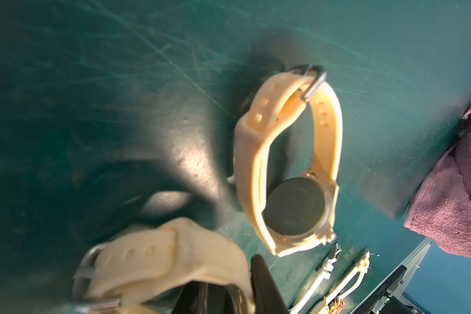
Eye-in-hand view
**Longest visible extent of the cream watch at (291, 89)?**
It's 2.7 inches long.

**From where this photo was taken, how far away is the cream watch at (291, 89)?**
2.9 inches, roughly.

